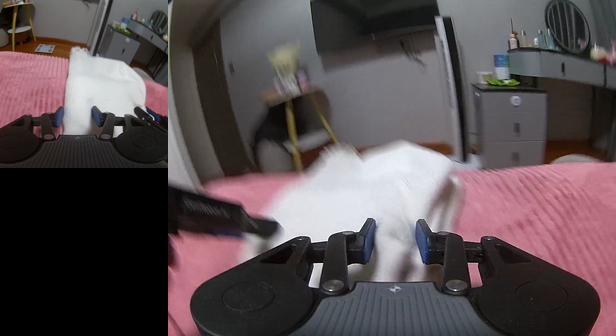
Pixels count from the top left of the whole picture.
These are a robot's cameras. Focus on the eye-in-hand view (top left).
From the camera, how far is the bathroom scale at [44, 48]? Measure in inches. Close to 49.4 inches.
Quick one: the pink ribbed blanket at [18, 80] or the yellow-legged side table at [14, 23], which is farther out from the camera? The yellow-legged side table is further away.
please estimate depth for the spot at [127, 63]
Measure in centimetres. Maybe 123.7 centimetres.
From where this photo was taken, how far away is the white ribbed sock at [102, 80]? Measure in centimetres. The depth is 22.6 centimetres.
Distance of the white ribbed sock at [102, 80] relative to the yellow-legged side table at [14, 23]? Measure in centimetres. Roughly 136.1 centimetres.
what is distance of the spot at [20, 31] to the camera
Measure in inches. Close to 38.9 inches.
